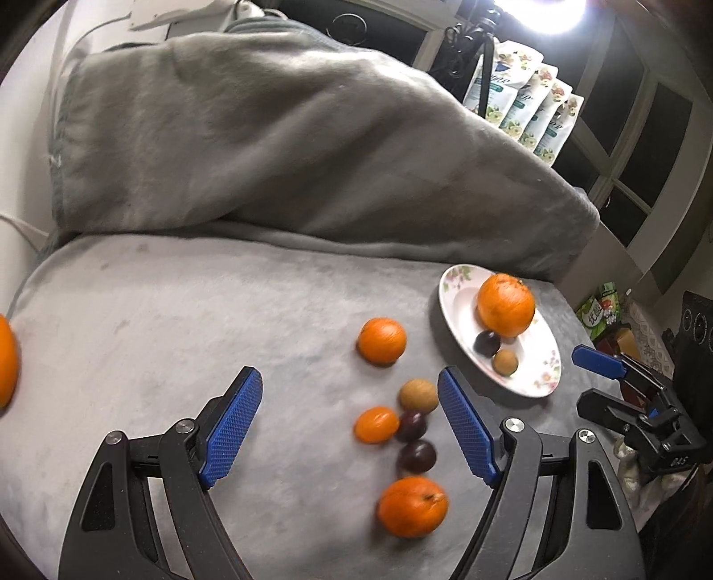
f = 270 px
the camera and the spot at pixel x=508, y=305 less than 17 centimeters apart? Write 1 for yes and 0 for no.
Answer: 0
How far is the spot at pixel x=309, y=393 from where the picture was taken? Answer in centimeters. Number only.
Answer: 18
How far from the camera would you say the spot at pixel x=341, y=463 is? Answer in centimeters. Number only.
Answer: 15
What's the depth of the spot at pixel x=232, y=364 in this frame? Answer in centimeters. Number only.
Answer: 17
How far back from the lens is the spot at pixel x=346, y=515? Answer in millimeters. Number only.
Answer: 125
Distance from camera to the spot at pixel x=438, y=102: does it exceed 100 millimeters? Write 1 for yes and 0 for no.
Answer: 1
